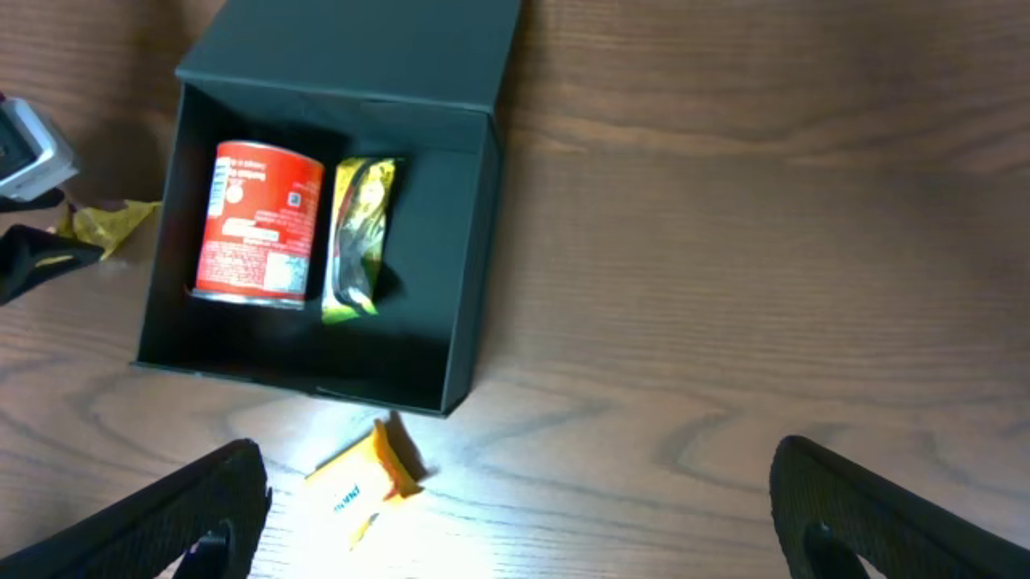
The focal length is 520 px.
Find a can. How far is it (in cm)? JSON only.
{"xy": [266, 182], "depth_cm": 32.7}
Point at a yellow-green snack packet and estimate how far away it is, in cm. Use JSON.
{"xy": [366, 174], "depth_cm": 35.0}
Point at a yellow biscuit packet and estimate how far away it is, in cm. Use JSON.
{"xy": [362, 483], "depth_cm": 35.2}
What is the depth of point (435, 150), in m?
0.384
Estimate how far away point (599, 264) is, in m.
0.374
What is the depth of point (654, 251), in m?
0.371
